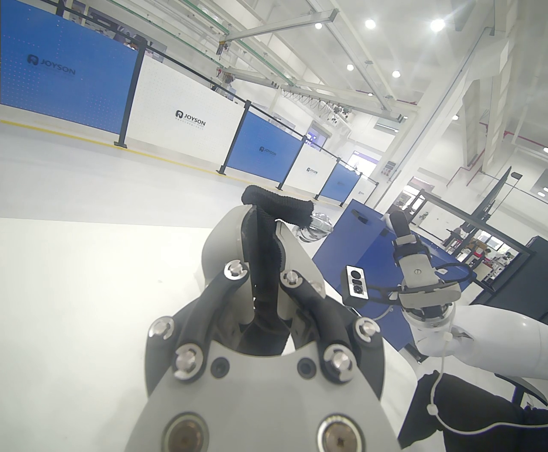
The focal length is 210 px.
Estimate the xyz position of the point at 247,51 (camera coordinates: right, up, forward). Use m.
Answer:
(-0.533, 5.071, 5.717)

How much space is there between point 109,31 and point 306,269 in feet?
16.786

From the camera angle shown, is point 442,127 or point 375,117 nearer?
point 442,127

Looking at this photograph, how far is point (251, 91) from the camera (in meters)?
6.141

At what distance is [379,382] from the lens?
0.061 metres

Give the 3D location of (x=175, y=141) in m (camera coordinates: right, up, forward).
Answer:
(-1.323, 1.249, 2.977)

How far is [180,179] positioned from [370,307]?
96.95 inches

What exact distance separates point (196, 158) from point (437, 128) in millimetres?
4804

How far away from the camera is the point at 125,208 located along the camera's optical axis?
5.327 feet

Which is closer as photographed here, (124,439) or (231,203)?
(124,439)

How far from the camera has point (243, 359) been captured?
6.2cm

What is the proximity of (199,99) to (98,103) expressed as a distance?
1.234 m

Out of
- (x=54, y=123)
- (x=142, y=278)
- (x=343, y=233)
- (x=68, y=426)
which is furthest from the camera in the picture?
(x=54, y=123)

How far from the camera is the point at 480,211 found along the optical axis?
84.54 inches

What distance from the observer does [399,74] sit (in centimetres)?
443.9

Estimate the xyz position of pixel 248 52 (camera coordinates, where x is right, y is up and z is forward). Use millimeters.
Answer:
(-479, 5020, 5676)

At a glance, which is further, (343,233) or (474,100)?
(474,100)

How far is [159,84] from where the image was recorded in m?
2.499

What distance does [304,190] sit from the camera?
4.519 metres

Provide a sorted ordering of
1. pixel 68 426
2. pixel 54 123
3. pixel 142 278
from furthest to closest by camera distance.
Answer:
pixel 54 123, pixel 142 278, pixel 68 426

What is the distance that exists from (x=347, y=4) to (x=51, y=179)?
16.526ft

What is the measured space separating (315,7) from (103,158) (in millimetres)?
3999

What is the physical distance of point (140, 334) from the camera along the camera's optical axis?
0.281 metres
